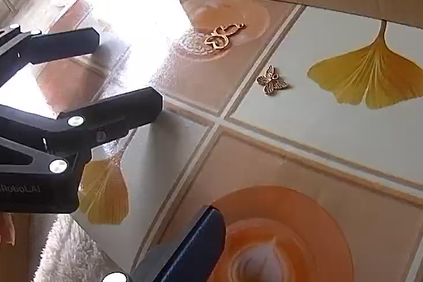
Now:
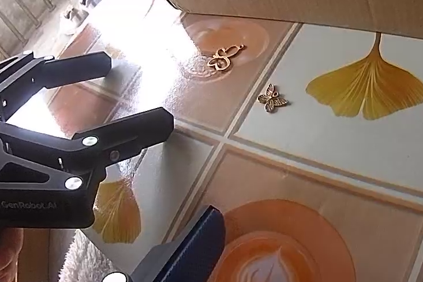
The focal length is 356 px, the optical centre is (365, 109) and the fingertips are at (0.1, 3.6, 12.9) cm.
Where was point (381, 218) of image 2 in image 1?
[381, 210]
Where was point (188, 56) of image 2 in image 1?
[184, 33]
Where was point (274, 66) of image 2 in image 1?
[275, 47]
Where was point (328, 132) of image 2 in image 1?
[329, 119]
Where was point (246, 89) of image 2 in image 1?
[245, 70]
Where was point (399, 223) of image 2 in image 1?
[399, 217]
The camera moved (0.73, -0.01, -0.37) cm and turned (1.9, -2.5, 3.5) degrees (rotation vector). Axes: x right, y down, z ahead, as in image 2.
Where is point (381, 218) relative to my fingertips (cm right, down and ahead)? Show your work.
Match in image 1: (381, 210)
Lens distortion: small
With the camera's turn undone = (381, 210) rotated by (-1.9, 2.5, -3.5) degrees = (403, 222)
Shift in x = 403 - 381 = 22 px
Pixels from centre = 403 - 365 = 38 px
Depth = (focal length * move right - pixels from centre * move ahead) / shift = (356 * 0.73 - 38 * (-0.37)) / 22 = (259.88 - (-14.06)) / 22 = 273.94 / 22 = 12.5 cm
Right of the camera: about 0.6 cm
Down from the camera: about 4.0 cm
From the fingertips = (right, down, depth) - fingertips = (0.6, 4.0, 12.5) - (0.1, 3.6, 12.9) = (0.5, 0.4, -0.4) cm
Is that point where the fingertips would close? yes
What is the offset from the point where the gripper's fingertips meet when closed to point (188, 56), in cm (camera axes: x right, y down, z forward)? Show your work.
Match in image 1: (184, 33)
Lens distortion: too large to triangulate
Depth by eye: about 19.1 cm
Right of the camera: about -10.5 cm
Down from the camera: about -3.1 cm
From the fingertips = (right, down, depth) - fingertips = (-10.5, -3.1, 19.1) - (0.1, 3.6, 12.9) = (-10.6, -6.7, 6.2) cm
Is that point where the fingertips would close? no
